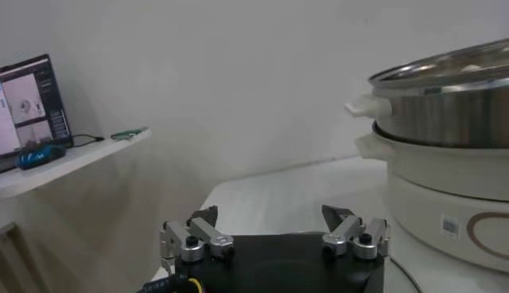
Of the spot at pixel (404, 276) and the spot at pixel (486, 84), the spot at pixel (486, 84) is higher.
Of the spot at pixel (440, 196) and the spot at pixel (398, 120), the spot at pixel (440, 196) is lower.
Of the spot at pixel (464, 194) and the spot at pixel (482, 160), the spot at pixel (464, 194) is lower.
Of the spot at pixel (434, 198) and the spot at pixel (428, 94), the spot at pixel (434, 198) is lower.
